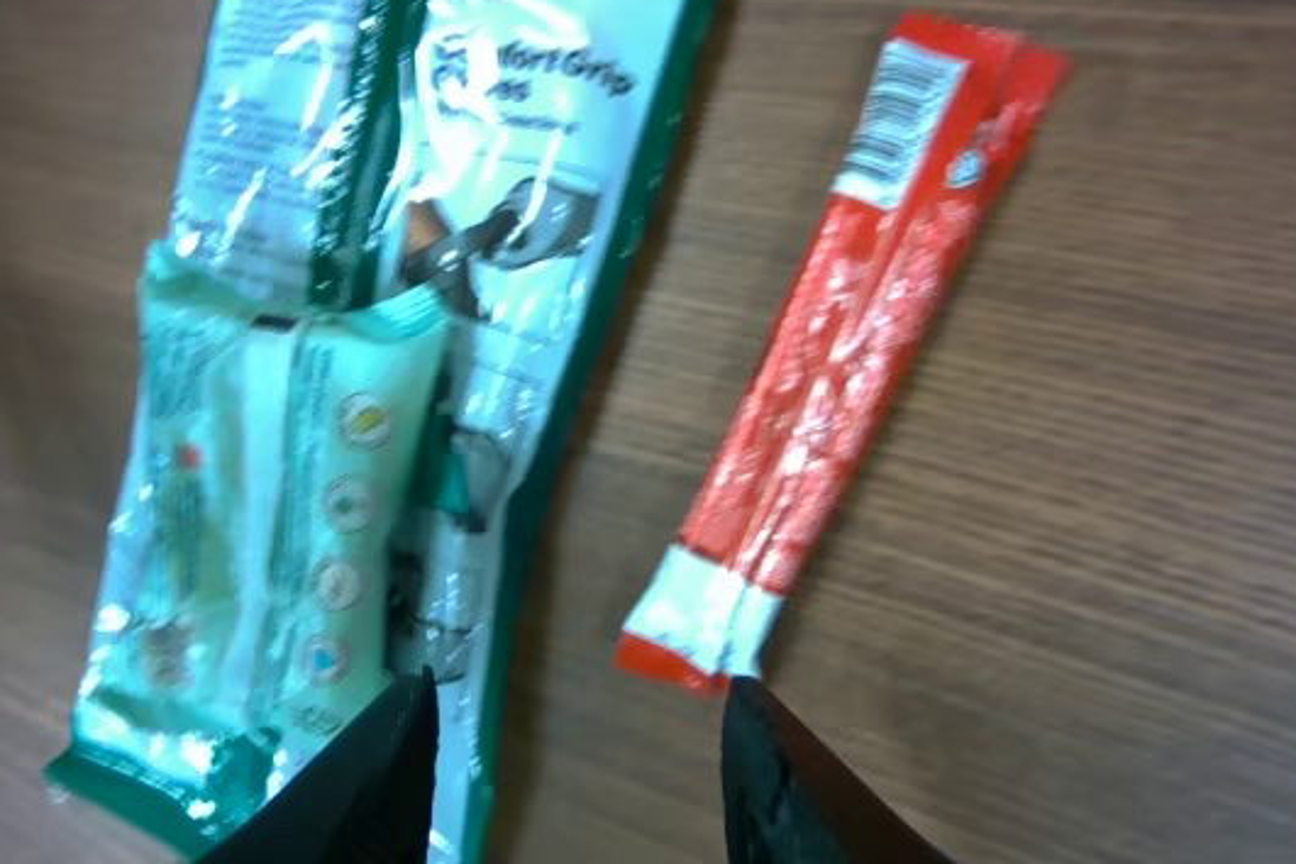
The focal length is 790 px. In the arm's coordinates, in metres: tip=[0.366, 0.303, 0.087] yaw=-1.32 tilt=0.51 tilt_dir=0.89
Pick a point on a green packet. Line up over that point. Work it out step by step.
Green packet: pixel (235, 657)
Where the gripper would land: (700, 570)
Gap right in the image ~ -0.110 m
Gap up in the image ~ -0.025 m
Image right, in the arm's axes = (cos(yaw), sin(yaw)) = (cos(-1.32), sin(-1.32)) = (0.248, -0.969)
Image up, in the arm's axes = (-sin(yaw), cos(yaw)) = (0.969, 0.248)
Move = gap right * image right + gap up * image up = -0.110 * (0.248, -0.969) + (-0.025) * (0.969, 0.248) = (-0.052, 0.100) m
Target = tip + move = (0.366, 0.303) + (-0.052, 0.100) = (0.314, 0.403) m
Length of the move = sqrt((-0.052)**2 + 0.100**2) = 0.113 m
Lined up before the move (within 0.02 m)? 0.113 >= 0.02, so no
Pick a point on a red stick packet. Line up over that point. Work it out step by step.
Red stick packet: pixel (962, 86)
Where the gripper would land: (700, 570)
Gap right in the image ~ 0.052 m
Gap up in the image ~ 0.100 m
Image right, in the arm's axes = (cos(yaw), sin(yaw)) = (cos(-1.32), sin(-1.32)) = (0.248, -0.969)
Image up, in the arm's axes = (-sin(yaw), cos(yaw)) = (0.969, 0.248)
Move = gap right * image right + gap up * image up = 0.052 * (0.248, -0.969) + 0.100 * (0.969, 0.248) = (0.110, -0.026) m
Target = tip + move = (0.366, 0.303) + (0.110, -0.026) = (0.476, 0.277) m
Length of the move = sqrt(0.110**2 + (-0.026)**2) = 0.113 m
Lined up before the move (within 0.02 m)? 0.113 >= 0.02, so no
